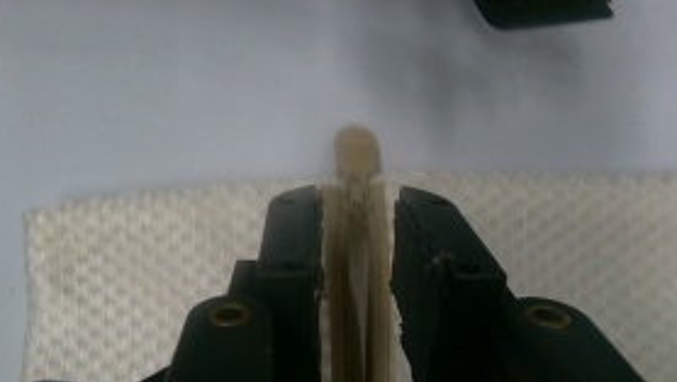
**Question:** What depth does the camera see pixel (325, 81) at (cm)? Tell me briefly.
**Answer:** Pixel (325, 81) is at a depth of 14.0 cm.

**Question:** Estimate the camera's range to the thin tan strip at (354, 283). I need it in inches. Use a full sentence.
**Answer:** Seen from the camera, the thin tan strip at (354, 283) lies at a depth of 4.4 in.

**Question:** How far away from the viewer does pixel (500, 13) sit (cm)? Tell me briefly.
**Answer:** Pixel (500, 13) appears at a camera distance of 12.3 cm.

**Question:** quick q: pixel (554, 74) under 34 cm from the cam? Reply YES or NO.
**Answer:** YES

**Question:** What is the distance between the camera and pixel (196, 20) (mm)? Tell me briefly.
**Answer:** The camera is separated from pixel (196, 20) by 143 mm.

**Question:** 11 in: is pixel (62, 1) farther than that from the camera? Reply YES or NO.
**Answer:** NO

